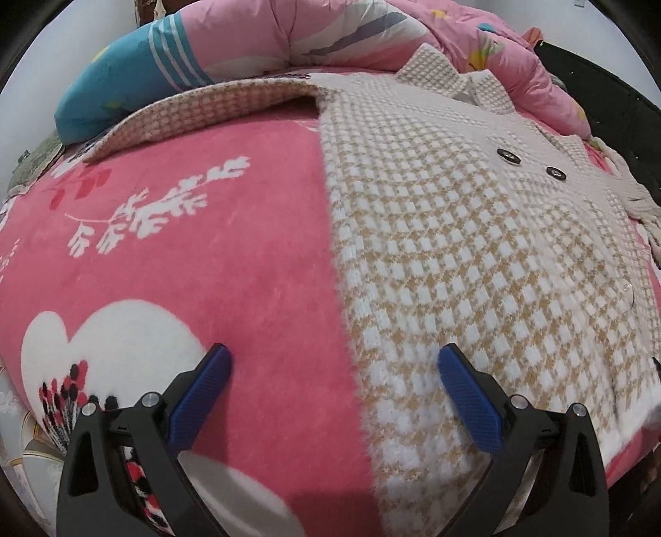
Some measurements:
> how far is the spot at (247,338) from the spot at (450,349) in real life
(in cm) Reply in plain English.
Roughly 8.6 cm.
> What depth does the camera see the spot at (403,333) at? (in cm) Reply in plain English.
10.2 cm from the camera.
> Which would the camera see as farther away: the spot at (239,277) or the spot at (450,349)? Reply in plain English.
The spot at (239,277), I'd say.
